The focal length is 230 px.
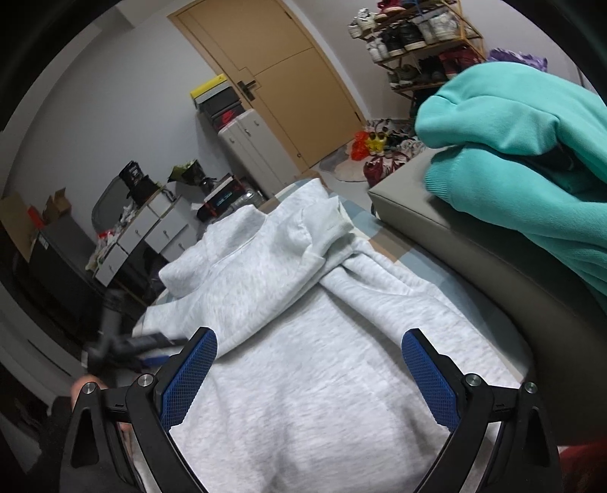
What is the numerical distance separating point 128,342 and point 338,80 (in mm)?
2326

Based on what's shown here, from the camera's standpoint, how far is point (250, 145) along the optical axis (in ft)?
4.167

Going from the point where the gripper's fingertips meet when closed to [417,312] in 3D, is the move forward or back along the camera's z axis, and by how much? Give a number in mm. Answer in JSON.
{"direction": "forward", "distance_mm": 29}

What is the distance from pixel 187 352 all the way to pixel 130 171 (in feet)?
5.388

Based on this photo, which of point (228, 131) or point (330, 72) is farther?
point (330, 72)

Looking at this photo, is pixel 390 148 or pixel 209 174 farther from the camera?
pixel 209 174

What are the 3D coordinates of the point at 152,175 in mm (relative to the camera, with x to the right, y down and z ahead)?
(-1283, -709, 1489)

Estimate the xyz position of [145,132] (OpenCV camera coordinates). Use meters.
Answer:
(-1.318, -1.043, 1.294)

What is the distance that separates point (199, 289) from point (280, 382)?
296 millimetres

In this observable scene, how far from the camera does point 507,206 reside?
0.110m

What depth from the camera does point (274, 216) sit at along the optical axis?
39.4cm

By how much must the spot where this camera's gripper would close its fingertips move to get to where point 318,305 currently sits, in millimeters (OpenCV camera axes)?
(8, 11, 129)

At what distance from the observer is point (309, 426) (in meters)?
0.159

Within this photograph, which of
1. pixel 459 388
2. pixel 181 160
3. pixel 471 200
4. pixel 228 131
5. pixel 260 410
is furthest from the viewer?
pixel 181 160

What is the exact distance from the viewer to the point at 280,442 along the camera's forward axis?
0.529 feet

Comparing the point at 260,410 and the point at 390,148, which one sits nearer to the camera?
the point at 260,410

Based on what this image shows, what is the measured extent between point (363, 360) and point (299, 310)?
108 millimetres

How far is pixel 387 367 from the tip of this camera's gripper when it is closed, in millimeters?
85

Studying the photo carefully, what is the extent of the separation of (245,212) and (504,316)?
1.442 feet

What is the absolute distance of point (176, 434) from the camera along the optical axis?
9.20 inches

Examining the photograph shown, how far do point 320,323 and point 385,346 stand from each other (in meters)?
0.077

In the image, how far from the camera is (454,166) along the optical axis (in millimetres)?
157

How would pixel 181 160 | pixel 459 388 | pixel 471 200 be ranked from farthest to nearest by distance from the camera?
pixel 181 160
pixel 471 200
pixel 459 388

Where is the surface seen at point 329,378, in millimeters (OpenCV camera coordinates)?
(16, 101, 186)

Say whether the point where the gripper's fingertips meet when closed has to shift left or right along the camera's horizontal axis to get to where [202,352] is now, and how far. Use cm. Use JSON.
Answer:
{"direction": "left", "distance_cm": 5.0}

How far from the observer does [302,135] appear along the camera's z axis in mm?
1820

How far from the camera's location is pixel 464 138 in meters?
0.145
